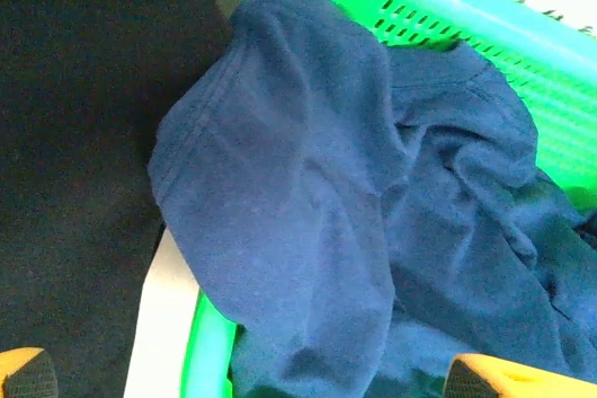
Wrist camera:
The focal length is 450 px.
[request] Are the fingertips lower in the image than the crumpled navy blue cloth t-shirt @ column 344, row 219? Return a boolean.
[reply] True.
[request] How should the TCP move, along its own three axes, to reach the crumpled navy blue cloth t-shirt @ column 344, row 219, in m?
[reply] Using the gripper's own axes, the move from the fingertips to the crumpled navy blue cloth t-shirt @ column 344, row 219 is 0.045 m right, 0.025 m down and 0.120 m forward.
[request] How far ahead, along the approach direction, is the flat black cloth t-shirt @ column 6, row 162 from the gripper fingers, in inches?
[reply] Close to 2.0 in.
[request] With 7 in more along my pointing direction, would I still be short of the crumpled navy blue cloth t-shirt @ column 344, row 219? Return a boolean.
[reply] false
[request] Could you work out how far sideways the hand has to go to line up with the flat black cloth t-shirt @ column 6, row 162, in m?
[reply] Roughly 0.071 m left for the flat black cloth t-shirt @ column 6, row 162.
